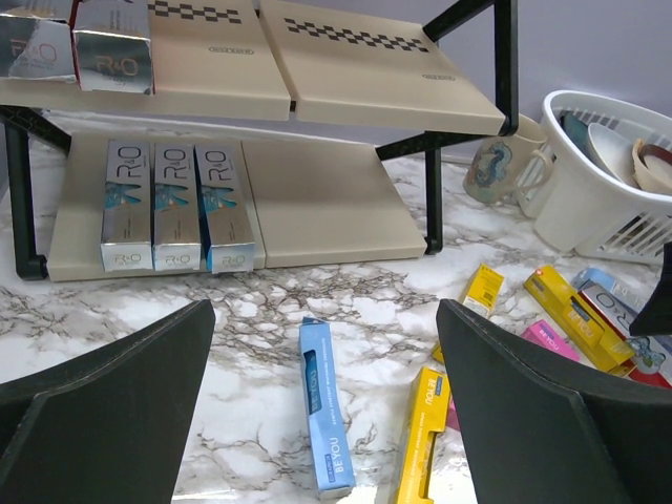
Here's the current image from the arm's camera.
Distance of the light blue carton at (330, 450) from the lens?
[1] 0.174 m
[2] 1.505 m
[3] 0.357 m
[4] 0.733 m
3
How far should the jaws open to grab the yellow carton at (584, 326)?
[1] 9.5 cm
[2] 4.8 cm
2
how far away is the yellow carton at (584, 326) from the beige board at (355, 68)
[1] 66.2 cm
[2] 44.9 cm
2
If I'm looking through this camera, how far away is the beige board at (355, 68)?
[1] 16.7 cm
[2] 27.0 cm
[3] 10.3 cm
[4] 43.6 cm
4
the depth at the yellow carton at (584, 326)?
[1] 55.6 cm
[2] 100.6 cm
1
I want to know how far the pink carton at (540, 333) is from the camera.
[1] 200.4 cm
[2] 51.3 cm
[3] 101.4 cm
2
